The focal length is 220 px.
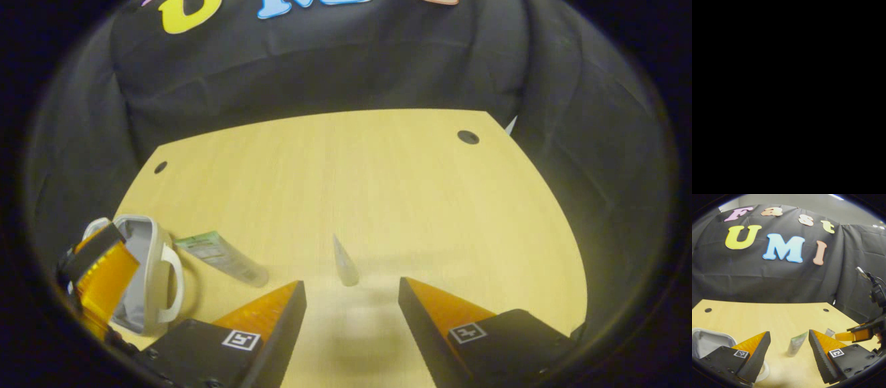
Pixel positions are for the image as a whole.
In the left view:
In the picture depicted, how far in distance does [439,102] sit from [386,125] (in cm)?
38.9

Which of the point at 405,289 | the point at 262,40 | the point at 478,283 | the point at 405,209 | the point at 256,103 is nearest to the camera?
the point at 405,289

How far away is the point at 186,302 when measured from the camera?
0.23 metres

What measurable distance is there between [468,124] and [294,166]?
426 mm

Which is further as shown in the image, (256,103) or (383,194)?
(256,103)

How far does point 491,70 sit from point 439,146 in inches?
20.15

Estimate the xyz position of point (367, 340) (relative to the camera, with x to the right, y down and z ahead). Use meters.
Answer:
(0.026, 0.195, 0.197)

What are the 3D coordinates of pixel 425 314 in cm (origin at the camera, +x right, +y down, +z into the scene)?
(4.5, 7.8, 10.0)

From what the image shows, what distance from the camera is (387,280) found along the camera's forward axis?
246 mm

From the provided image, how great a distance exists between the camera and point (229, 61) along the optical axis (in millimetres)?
549

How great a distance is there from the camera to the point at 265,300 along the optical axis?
11.6 centimetres

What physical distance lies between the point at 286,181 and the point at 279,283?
20.3 cm

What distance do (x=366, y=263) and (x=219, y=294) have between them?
0.726ft

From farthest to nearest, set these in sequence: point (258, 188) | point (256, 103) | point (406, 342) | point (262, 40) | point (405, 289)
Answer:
point (256, 103) → point (262, 40) → point (258, 188) → point (406, 342) → point (405, 289)

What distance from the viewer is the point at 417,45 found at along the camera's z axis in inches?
20.64

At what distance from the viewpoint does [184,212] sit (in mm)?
351

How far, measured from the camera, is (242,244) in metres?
0.30

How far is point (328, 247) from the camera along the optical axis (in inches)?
11.27

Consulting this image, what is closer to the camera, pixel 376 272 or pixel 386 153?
pixel 376 272

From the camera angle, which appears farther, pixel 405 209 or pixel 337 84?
pixel 337 84

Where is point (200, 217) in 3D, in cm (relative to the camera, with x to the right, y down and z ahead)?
(-27.7, 5.2, 34.1)

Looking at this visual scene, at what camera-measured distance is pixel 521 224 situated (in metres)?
0.26

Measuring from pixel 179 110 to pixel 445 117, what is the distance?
1003 millimetres
